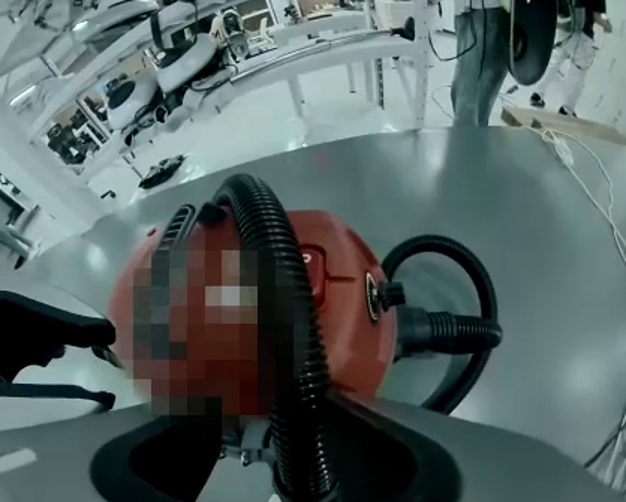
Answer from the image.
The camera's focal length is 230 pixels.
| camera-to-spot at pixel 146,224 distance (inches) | 38.5 |
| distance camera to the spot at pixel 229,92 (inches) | 31.7 |
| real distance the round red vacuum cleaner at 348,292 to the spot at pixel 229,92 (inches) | 39.5 |
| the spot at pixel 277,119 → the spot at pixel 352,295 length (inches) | 71.4 |
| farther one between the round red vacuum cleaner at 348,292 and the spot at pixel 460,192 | spot at pixel 460,192 |
